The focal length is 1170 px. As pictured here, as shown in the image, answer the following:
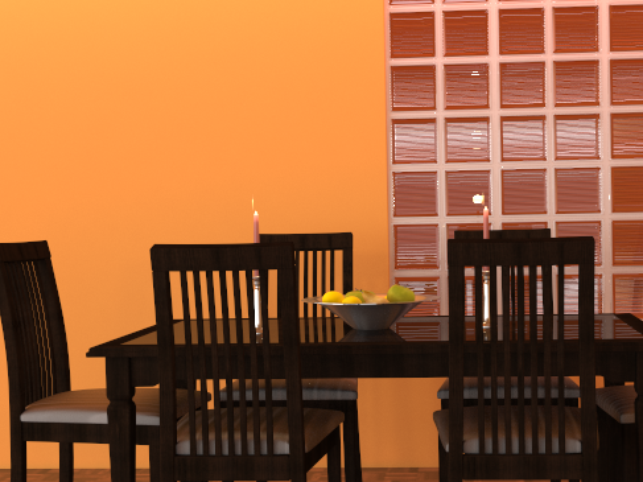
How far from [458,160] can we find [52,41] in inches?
56.5

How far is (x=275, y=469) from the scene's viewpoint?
2325mm

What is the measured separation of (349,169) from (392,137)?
0.18 metres

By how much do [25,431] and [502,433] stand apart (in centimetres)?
119

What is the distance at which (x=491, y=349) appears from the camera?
226cm

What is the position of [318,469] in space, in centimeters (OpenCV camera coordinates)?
(-1, 77, 392)

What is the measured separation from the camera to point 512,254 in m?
2.20

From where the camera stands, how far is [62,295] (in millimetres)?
4046

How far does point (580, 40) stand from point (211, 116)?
4.10 feet

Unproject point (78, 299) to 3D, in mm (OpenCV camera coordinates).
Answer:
(-828, 199, 4040)

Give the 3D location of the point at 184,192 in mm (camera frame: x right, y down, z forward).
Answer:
(-462, -164, 3986)

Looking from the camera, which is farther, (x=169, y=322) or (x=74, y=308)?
(x=74, y=308)

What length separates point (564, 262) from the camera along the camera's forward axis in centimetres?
219

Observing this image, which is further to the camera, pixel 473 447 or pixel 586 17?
pixel 586 17

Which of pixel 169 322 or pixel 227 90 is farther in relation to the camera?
pixel 227 90

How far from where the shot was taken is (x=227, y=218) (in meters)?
3.97

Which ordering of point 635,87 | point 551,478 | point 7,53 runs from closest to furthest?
point 551,478 < point 635,87 < point 7,53

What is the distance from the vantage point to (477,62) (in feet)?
12.7

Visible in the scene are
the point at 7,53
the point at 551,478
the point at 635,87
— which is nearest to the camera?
the point at 551,478

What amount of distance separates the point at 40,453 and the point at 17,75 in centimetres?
129

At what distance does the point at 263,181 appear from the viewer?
395 cm

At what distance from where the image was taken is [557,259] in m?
2.19

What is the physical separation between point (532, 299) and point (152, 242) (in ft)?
6.65
